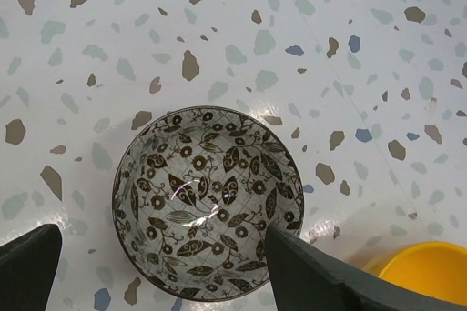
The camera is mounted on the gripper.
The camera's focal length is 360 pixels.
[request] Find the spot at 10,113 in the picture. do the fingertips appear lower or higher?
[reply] lower
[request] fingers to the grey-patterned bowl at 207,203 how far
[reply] 11.6 centimetres
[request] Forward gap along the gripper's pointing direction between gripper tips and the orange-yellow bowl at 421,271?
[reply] 3.5 centimetres
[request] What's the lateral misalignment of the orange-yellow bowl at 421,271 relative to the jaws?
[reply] right 18.2 centimetres
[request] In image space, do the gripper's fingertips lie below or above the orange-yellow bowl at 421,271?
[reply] above
